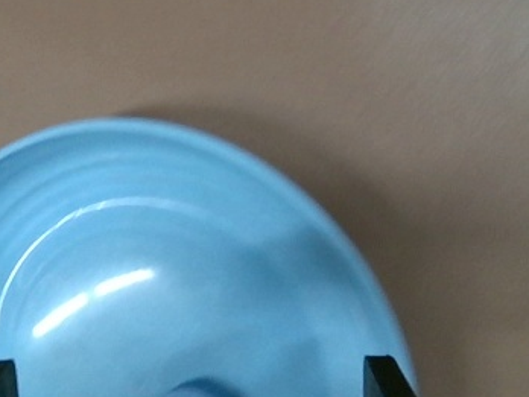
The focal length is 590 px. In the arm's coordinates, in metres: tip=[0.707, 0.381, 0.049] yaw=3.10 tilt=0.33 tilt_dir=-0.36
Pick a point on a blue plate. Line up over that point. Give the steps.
Blue plate: at (186, 315)
Where the gripper would land: (239, 319)
Gap right in the picture ≈ -0.020 m
Gap up in the picture ≈ 0.000 m
Picture right, in the arm's axes = (cos(yaw), sin(yaw)) = (cos(3.10), sin(3.10)) = (-0.999, 0.042)
Picture up, in the arm's axes = (-sin(yaw), cos(yaw)) = (-0.042, -0.999)
Move = gap right · picture right + gap up · picture up = -0.020 · (-0.999, 0.042) + 0.000 · (-0.042, -0.999) = (0.020, -0.001) m
Target = tip + move = (0.707, 0.381) + (0.020, -0.001) = (0.727, 0.380) m
Distance to move = √(0.020² + (-0.001)²) = 0.02002 m
Lined up before the move (within 0.02 m)? 0.02002 ≥ 0.02, so no
